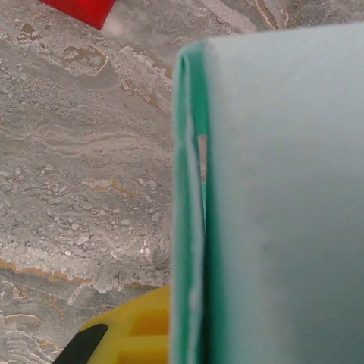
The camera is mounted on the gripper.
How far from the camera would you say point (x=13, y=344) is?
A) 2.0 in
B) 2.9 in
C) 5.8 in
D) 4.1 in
C
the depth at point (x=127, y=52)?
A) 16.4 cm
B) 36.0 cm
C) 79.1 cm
A
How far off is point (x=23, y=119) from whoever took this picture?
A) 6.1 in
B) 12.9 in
A
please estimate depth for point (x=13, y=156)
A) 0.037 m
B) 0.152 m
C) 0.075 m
B
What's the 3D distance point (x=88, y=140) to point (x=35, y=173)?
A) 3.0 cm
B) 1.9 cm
A
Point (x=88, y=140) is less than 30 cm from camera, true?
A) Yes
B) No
A
